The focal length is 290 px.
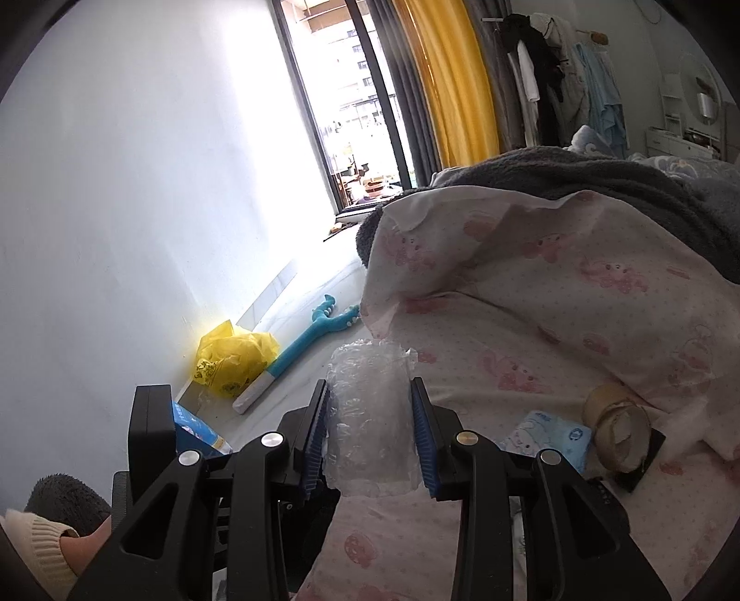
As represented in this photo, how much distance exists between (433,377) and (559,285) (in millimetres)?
151

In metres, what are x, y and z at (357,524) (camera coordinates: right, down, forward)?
(-0.008, 0.151, 0.160)

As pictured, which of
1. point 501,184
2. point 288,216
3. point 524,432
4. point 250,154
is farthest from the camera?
point 288,216

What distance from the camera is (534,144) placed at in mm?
1238

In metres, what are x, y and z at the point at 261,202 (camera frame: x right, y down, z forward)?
(-0.588, -0.596, 1.395)

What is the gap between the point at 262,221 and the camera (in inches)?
55.06

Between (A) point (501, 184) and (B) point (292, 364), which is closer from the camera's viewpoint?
(A) point (501, 184)

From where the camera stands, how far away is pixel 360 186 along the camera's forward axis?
280.2 centimetres

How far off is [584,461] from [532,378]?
100mm

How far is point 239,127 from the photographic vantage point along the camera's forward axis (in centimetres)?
116.7

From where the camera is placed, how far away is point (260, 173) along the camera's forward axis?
1.37 metres

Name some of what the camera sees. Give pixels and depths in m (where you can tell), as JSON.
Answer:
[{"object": "tan tape roll", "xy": [615, 430]}, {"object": "yellow plastic bag", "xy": [231, 358], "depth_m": 0.892}, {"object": "long teal plush toy", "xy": [299, 348], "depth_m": 1.037}]

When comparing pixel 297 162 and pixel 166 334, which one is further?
pixel 297 162

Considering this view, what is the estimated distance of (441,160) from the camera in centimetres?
157.9

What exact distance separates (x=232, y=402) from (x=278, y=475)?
1008 mm

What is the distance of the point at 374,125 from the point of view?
87.39 inches

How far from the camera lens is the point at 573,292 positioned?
211 millimetres

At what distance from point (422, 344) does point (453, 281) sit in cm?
9.1
